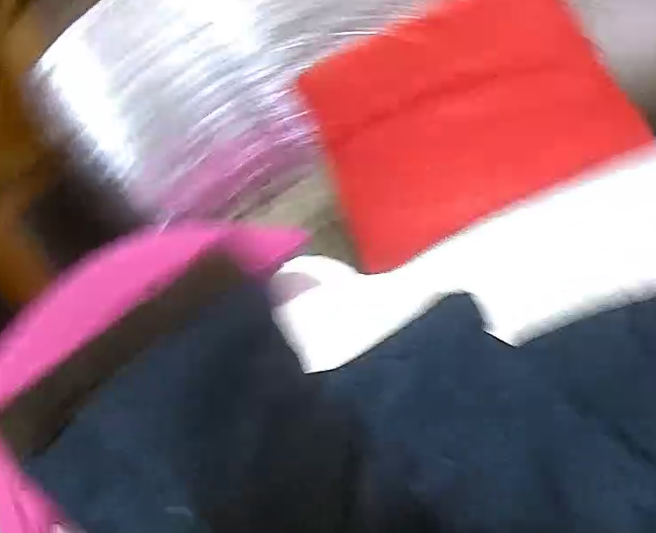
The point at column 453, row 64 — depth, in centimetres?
It's 64.2 centimetres away.
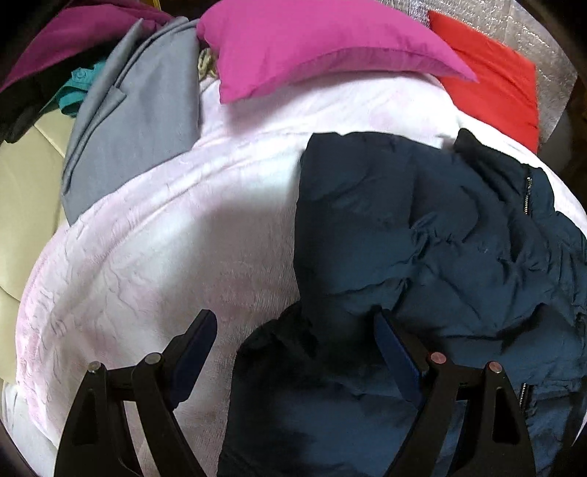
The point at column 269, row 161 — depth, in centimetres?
It's 20.3 centimetres away.
